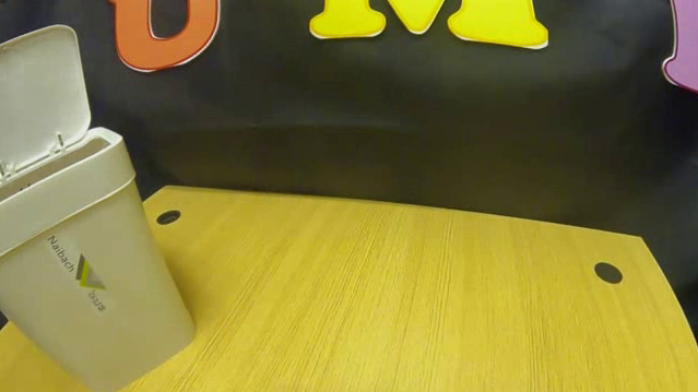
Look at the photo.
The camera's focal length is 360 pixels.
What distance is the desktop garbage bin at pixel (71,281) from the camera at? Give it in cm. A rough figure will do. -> About 22 cm
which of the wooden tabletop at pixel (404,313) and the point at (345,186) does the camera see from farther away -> The point at (345,186)
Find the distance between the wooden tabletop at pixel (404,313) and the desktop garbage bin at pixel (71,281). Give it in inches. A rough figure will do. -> About 14 in
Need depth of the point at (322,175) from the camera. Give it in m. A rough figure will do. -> About 0.62 m
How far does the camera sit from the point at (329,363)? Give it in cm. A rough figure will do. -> About 33 cm
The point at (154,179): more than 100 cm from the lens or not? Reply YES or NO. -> NO
